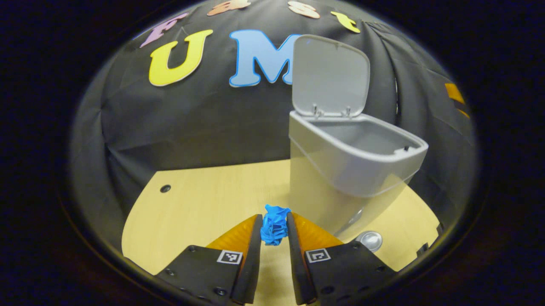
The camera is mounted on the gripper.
> the depth at the spot at (223, 243)?
A: 78 millimeters
B: 27 millimeters
C: 39 millimeters
D: 55 millimeters
A
> How far back from the lens is the spot at (244, 212)?
A: 219 millimeters
B: 411 millimeters
C: 1446 millimeters
D: 771 millimeters
B
> Report the depth value at the spot at (334, 192).
A: 230 millimeters
B: 163 millimeters
C: 115 millimeters
D: 324 millimeters
B
> Judge whether the spot at (202, 229) lies more than 600 millimeters away from the camera.
A: Yes
B: No
B
> Tell me whether the spot at (319, 142) is closer to the camera than the spot at (282, 100).
A: Yes
B: No
A
> What's the z-distance of the spot at (233, 134) from the camera?
A: 598 millimeters
B: 1204 millimeters
C: 297 millimeters
D: 2424 millimeters
A
